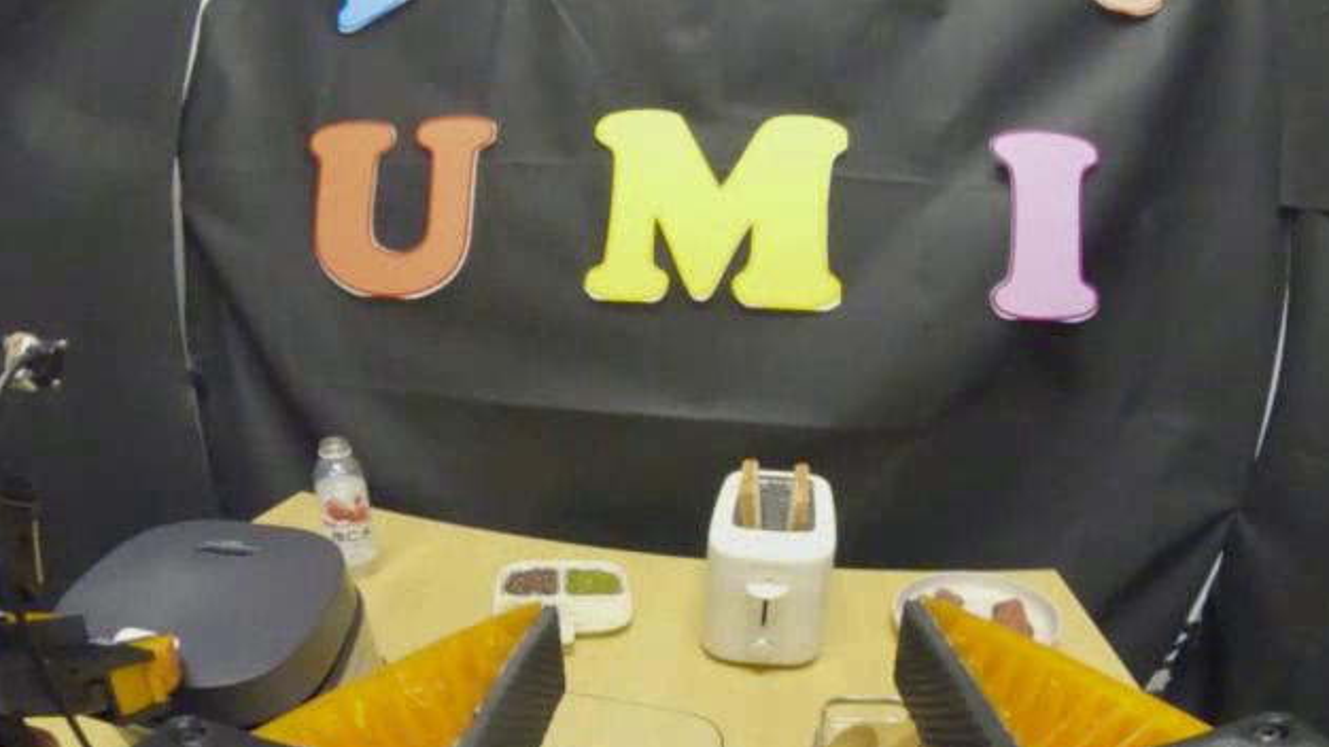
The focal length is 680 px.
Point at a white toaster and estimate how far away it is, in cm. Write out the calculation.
Location: (763, 563)
Opposite edges: (705, 556), (829, 572)
Size in pixels = √((829 - 705)² + (572 - 556)²) = 125 px
Real size ≈ 11.9 cm
Depth = focal length × real size / size in pixels = 680 × 11.9 / 125 = 64.7 cm
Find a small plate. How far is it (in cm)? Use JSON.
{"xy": [971, 584], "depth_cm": 76.5}
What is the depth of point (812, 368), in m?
0.944
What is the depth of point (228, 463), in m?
0.981
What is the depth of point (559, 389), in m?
0.960
